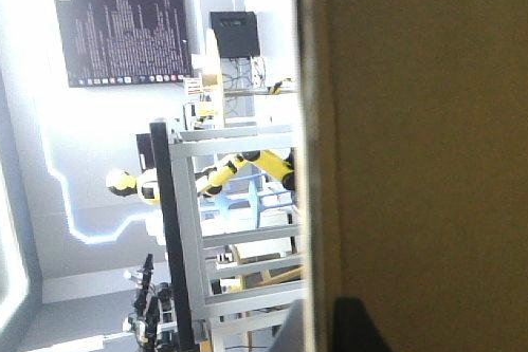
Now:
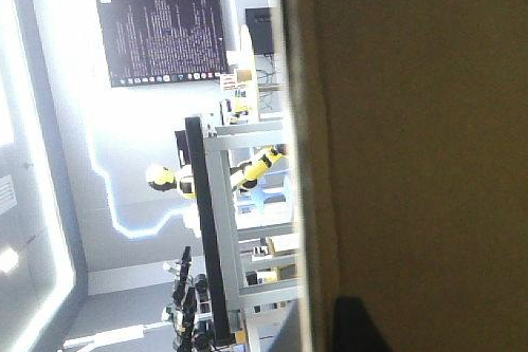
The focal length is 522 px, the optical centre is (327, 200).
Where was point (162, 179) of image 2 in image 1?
[122, 184]
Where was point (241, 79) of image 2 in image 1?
[206, 83]
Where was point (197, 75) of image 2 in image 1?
[159, 77]
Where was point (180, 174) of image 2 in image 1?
[142, 179]
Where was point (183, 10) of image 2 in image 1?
[146, 10]
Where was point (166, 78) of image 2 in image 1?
[127, 80]
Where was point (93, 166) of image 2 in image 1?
[49, 169]
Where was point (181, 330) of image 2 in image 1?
[143, 341]
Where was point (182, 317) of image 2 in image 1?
[145, 327]
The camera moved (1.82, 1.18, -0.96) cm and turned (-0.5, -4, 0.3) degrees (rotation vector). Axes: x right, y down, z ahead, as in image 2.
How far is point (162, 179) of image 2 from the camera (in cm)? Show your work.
Match in image 1: (122, 184)
Lens distortion: small
Without the rotation = (122, 184) rotated by (0.5, 4, -0.3) degrees = (163, 181)
Disparity in y = 181 − 179 = 2 px, too small to triangulate
Estimated depth ≈ 332.5 cm
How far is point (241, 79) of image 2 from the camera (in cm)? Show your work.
Match in image 1: (206, 83)
Lens distortion: small
Without the rotation = (206, 83) rotated by (0.5, 4, -0.3) degrees = (243, 80)
Disparity in x = 243 − 241 = 2 px, too small to triangulate
Estimated depth ≈ 367.5 cm
